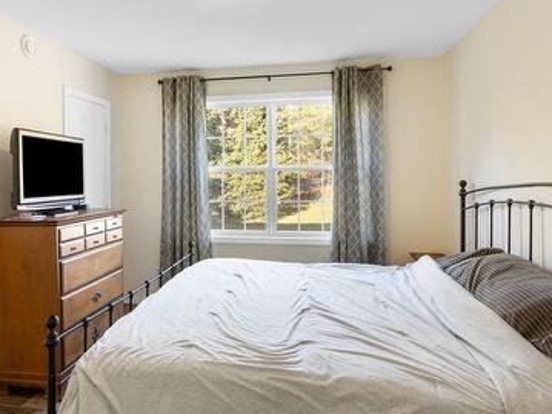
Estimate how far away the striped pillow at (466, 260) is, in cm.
219.6
